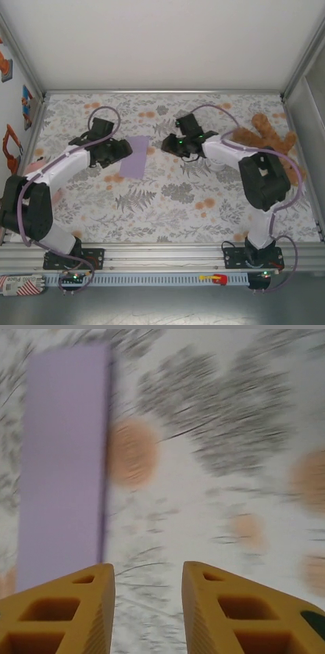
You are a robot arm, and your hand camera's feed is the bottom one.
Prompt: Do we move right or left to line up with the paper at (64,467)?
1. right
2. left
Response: 2

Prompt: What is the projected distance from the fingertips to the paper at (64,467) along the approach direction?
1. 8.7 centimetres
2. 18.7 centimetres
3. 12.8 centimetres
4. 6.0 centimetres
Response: 3

